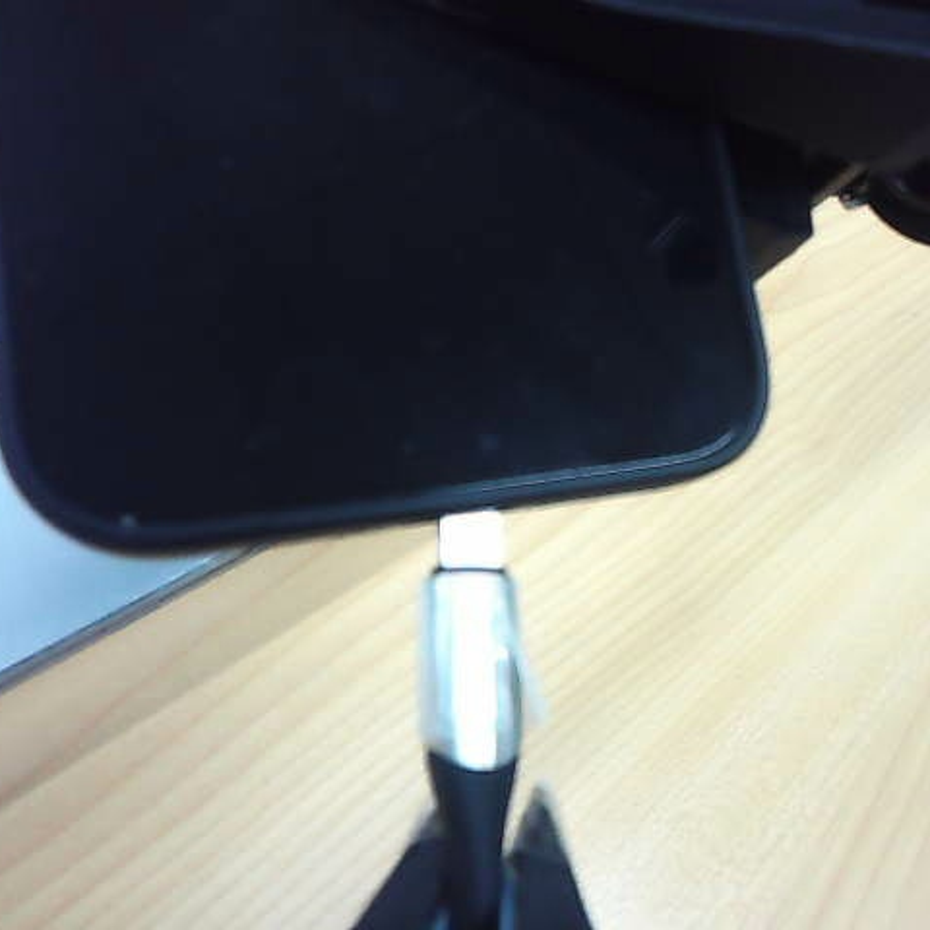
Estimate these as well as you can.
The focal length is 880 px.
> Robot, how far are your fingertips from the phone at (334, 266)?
0.060 m
